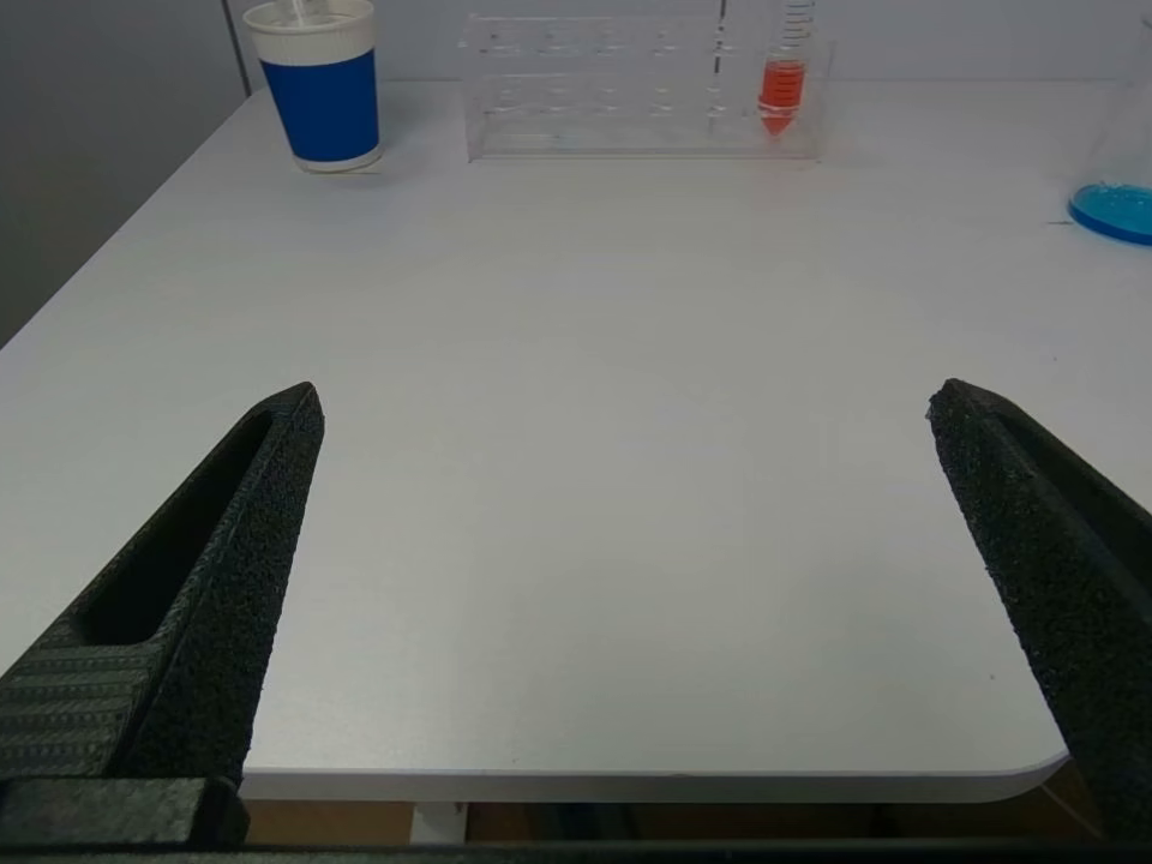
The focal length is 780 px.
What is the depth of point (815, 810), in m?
0.215
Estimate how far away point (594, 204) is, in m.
0.474
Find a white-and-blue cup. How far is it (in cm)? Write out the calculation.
Location: (315, 49)
Edge pixels: (270, 88), (374, 83)
Size in pixels = sqrt((374 - 270)^2 + (88 - 83)^2) = 104 px
Actual size: about 6.4 cm
Distance = focal length * actual size / size in pixels = 780 * 6.4 / 104 = 48.0 cm
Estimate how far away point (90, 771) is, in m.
0.062
